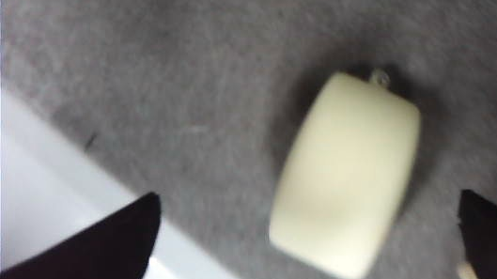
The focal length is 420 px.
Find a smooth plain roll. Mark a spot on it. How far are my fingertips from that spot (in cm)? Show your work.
Where the fingertips would meet: at (311, 205), depth ≈ 12.3 cm
Smooth plain roll: at (348, 168), depth ≈ 12.2 cm
Forward = object depth − fingertip depth = 12.2 − 12.3 = -0.1 cm
Right of the fingertips ≈ 1.0 cm
Down from the fingertips ≈ -1.1 cm
Distance = √(forward² + right² + down²) = √((-0.1)² + 1.0² + (-1.1)²) = 1.5 cm
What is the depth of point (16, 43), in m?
0.18
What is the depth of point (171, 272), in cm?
18.6
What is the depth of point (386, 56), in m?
0.15
